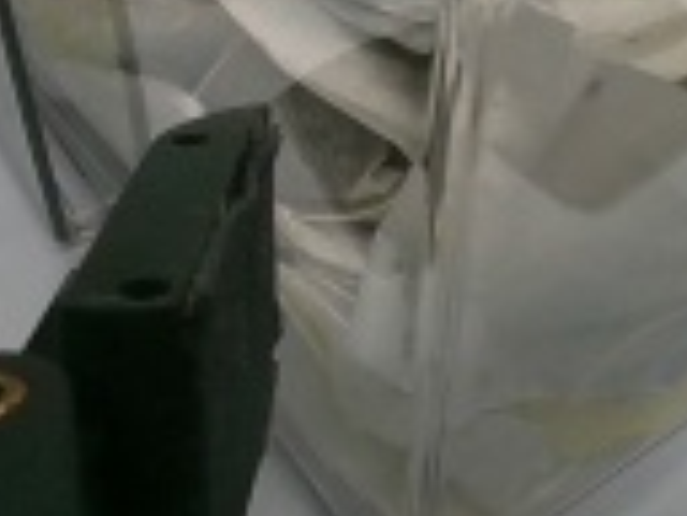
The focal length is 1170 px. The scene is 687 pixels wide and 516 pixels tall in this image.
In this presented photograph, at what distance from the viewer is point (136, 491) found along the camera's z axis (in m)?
0.074

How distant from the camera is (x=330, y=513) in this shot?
0.158m

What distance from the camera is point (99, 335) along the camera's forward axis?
71mm

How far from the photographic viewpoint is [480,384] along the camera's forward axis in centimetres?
10.2

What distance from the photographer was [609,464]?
156 millimetres

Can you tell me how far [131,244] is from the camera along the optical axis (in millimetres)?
78

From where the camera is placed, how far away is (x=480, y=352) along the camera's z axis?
9.8cm

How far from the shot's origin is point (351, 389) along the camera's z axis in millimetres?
115

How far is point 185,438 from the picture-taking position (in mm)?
73
